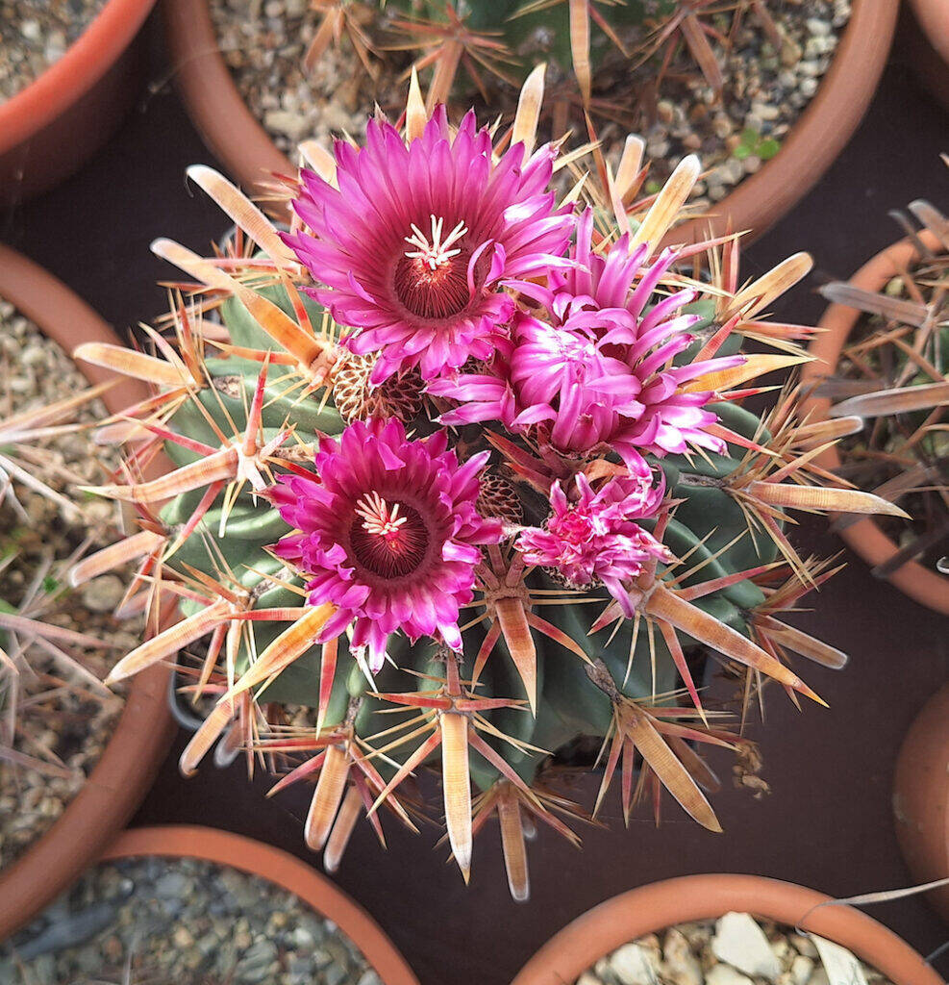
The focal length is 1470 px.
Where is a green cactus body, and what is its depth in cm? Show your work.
Location: (501, 677)
Opposite edges: (171, 504), (742, 632)
Span in the image = sqrt((742 - 171)**2 + (632 - 504)**2) = 585 px
Actual span ~ 12.8 cm
Distance from the camera = focal length * actual span / span in the image = 1470 * 12.8 / 585 = 32.2 cm
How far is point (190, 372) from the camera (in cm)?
32.2
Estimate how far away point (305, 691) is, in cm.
33.6
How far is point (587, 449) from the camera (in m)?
0.26
